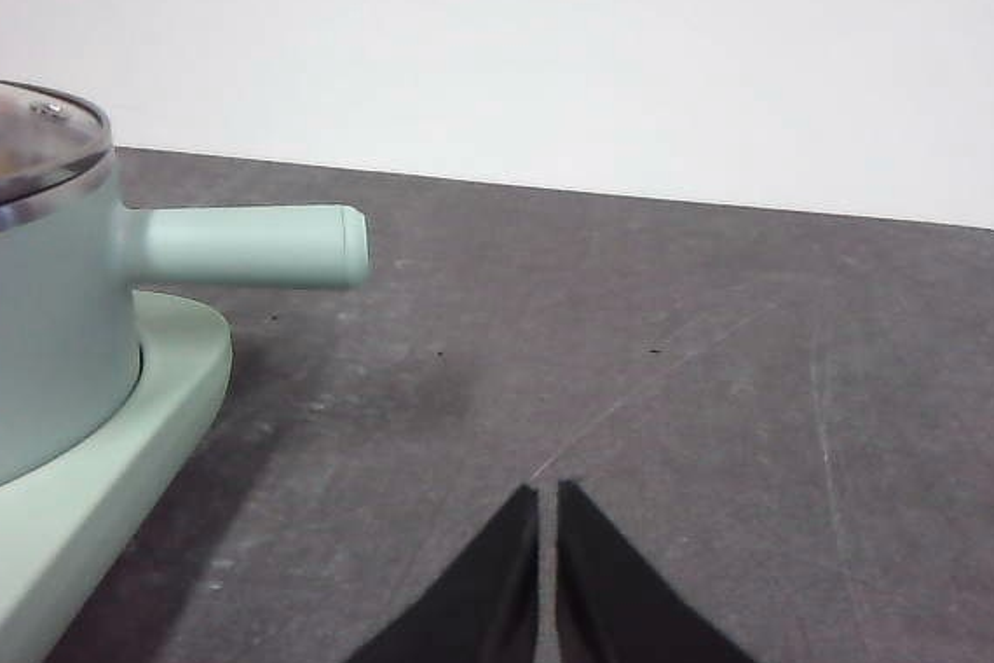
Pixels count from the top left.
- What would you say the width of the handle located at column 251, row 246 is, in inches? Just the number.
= 1.1
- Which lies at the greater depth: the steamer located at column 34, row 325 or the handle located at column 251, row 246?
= handle
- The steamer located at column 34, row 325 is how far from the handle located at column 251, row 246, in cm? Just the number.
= 7.1
